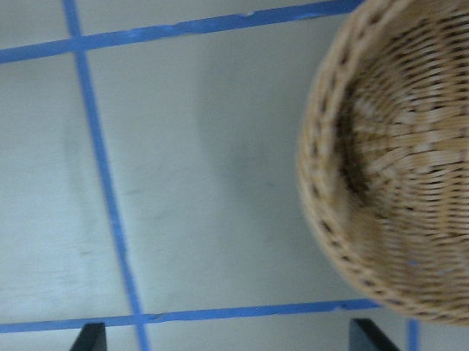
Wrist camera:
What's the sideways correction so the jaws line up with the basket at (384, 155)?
Should be 0.125 metres to the right.
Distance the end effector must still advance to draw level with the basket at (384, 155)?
About 0.139 metres, forward only.
